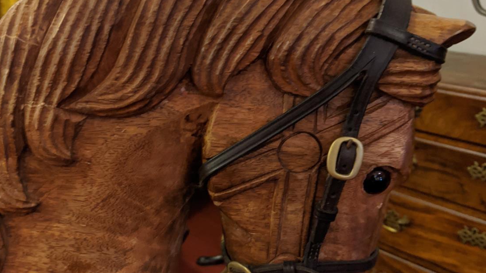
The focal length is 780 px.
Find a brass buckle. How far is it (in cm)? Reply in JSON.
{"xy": [335, 156], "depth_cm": 54.5}
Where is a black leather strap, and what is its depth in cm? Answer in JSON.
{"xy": [352, 127], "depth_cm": 54.4}
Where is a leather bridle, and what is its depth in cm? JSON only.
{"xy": [336, 154], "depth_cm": 54.5}
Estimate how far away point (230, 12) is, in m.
0.513
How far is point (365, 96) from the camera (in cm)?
53.6
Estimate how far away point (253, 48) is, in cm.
52.0
